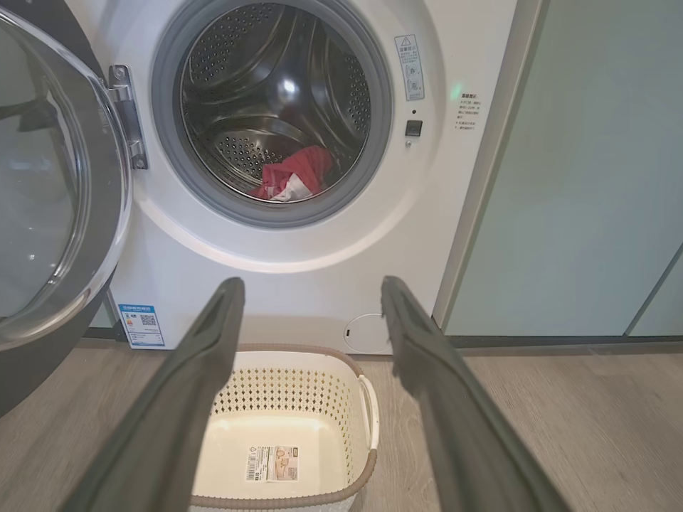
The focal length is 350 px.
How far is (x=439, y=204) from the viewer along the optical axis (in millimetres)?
548

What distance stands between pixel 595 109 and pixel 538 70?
0.365 ft

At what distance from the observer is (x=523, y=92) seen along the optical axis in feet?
1.539

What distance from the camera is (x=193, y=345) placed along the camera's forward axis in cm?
8.0

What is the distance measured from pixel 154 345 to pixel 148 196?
1.084 ft

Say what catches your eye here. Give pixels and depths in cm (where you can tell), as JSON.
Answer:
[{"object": "metal hinge", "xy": [123, 118]}, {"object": "steel drum", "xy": [269, 92]}, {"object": "grey seal", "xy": [380, 142], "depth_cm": 50.3}, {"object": "clothes", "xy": [293, 176], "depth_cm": 63.5}]

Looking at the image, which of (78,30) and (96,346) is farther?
(96,346)

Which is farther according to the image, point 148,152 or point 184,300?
point 184,300

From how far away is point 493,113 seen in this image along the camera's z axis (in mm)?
484

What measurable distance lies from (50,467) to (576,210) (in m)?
0.938

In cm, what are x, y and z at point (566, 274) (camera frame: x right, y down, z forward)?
(41.2, 3.5, 65.8)

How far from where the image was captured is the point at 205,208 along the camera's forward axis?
543 millimetres

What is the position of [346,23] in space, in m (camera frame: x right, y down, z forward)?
(0.006, -0.284, 0.416)

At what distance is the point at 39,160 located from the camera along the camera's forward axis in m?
0.335

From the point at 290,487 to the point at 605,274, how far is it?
2.175 feet

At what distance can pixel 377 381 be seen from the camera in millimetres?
714

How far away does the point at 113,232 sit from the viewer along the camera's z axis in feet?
1.172
